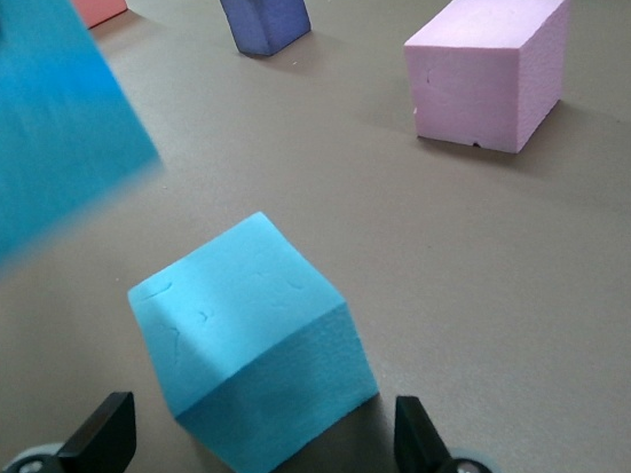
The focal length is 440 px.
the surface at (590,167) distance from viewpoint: 9.1 in
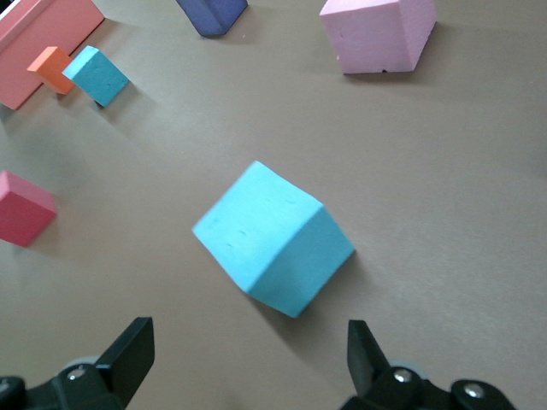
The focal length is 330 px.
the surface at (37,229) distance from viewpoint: 16.9 in
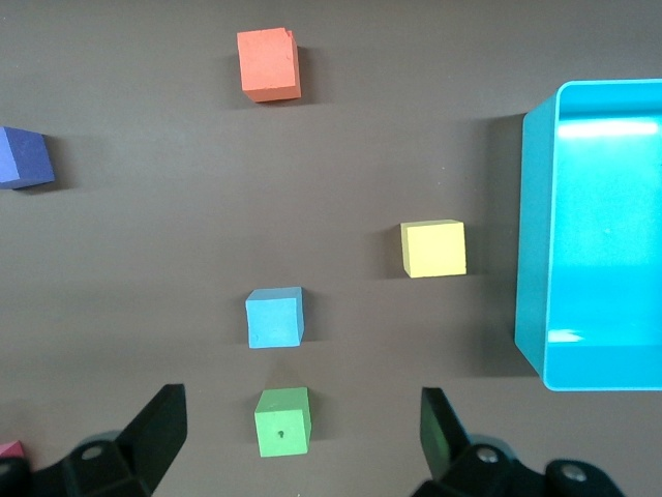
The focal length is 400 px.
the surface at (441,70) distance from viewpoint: 19.2 in
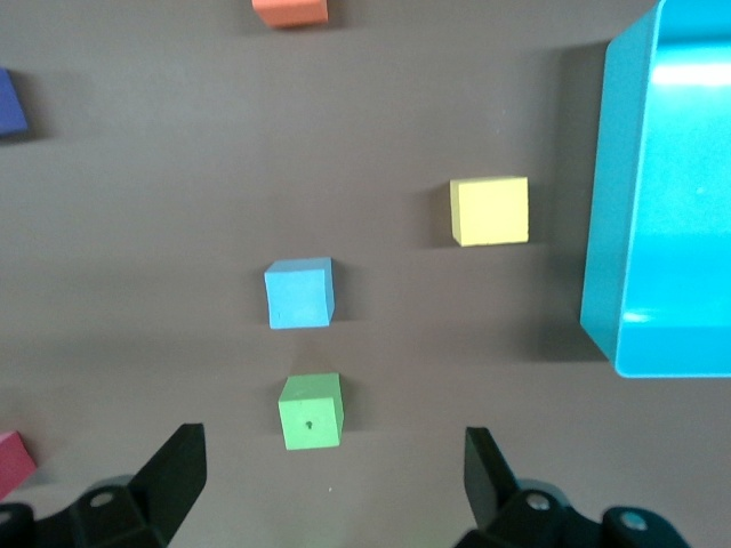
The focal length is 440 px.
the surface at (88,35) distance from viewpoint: 17.6 in
